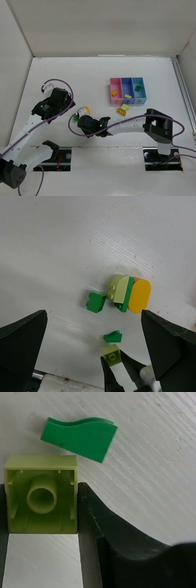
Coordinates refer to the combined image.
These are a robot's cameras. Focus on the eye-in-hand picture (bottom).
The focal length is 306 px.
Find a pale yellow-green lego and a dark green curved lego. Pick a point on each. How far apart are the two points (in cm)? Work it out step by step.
Pale yellow-green lego: at (41, 494), depth: about 13.5 cm
Dark green curved lego: at (79, 437), depth: about 14.3 cm
Gap in the image plane: about 3.1 cm
Depth gap = 14.3 - 13.5 = 0.8 cm
Total distance = sqrt(gap in the image plane^2 + depth gap^2) = sqrt(3.1^2 + 0.8^2) = 3.2 cm
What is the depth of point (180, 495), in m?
0.162
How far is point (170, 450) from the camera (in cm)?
15.7
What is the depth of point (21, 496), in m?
0.135
